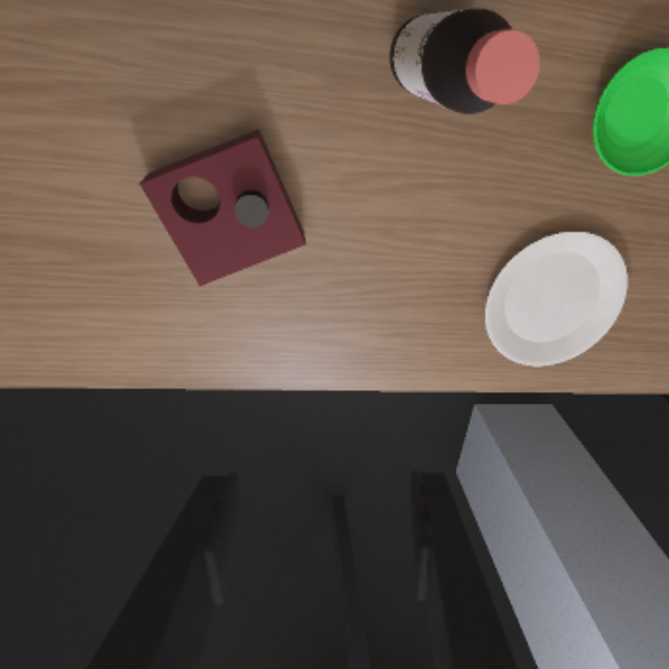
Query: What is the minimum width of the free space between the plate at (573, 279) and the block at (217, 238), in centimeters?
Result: Around 17 cm
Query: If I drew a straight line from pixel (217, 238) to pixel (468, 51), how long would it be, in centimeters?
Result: Around 21 cm
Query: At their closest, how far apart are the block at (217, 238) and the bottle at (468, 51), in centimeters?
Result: Around 10 cm
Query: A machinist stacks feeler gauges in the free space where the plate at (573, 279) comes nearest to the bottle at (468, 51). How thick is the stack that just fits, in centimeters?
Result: Around 14 cm
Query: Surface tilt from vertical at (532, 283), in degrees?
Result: Around 90°
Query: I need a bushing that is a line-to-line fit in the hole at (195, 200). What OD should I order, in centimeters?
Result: Around 3 cm
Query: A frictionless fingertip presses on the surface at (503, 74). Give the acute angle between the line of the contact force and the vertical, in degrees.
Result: Around 0°
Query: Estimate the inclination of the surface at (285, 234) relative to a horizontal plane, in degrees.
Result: Around 0°
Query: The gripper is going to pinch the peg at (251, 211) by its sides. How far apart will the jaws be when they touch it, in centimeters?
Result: Around 2 cm
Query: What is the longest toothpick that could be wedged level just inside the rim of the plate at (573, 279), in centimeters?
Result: Around 13 cm
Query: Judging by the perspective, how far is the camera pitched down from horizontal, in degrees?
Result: Around 59°
